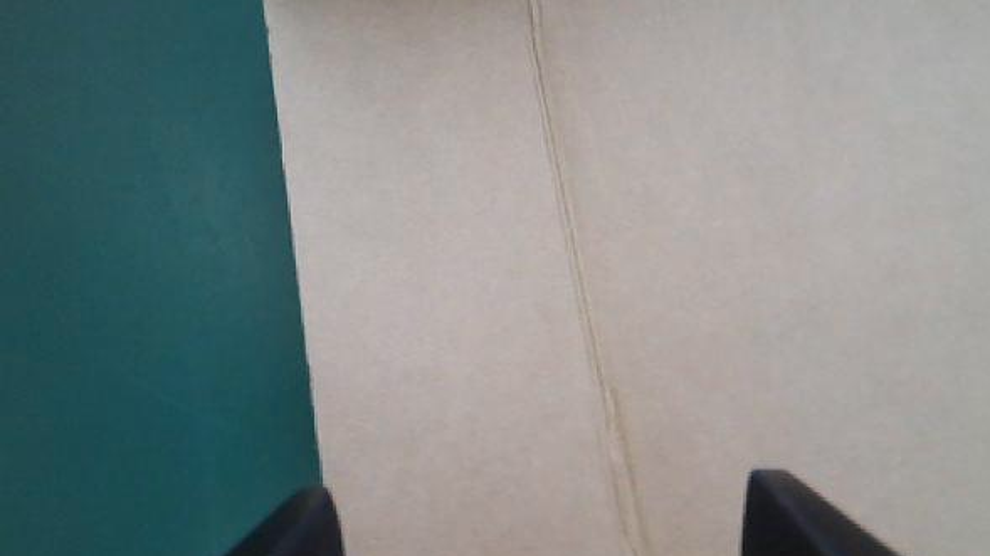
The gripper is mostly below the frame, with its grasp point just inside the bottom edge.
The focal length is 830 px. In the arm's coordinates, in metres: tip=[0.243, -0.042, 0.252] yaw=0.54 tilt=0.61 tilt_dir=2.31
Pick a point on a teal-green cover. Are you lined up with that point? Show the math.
Teal-green cover: pixel (158, 417)
Going straight down, the gripper lands at: (609, 523)
Error right in the image ≈ -0.175 m
Error up in the image ≈ 0.046 m
Image right, in the arm's axes = (cos(yaw), sin(yaw)) = (cos(0.54), sin(0.54)) = (0.858, 0.514)
Image up, in the arm's axes = (-sin(yaw), cos(yaw)) = (-0.514, 0.858)
Move = error right × image right + error up × image up = -0.175 × (0.858, 0.514) + 0.046 × (-0.514, 0.858) = (-0.174, -0.050) m
Target = tip + move = (0.243, -0.042) + (-0.174, -0.050) = (0.069, -0.092) m
Distance to move = √((-0.174)² + (-0.050)²) = 0.181 m
Lined up (within 0.02 m)? 0.181 ≥ 0.02, so no
